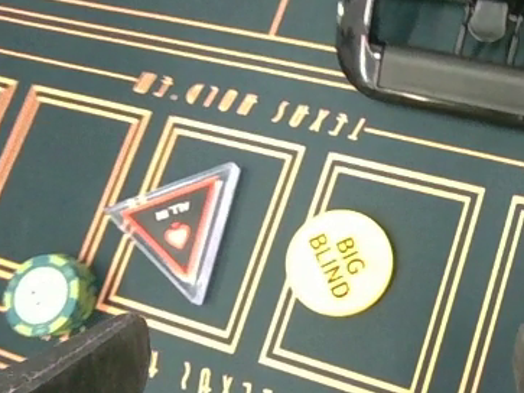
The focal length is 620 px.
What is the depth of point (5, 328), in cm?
31.8
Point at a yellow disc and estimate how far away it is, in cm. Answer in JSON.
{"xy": [339, 252], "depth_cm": 29.1}
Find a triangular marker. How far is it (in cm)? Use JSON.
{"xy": [173, 217], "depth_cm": 30.5}
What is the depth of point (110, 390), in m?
0.126
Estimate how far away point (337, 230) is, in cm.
29.4
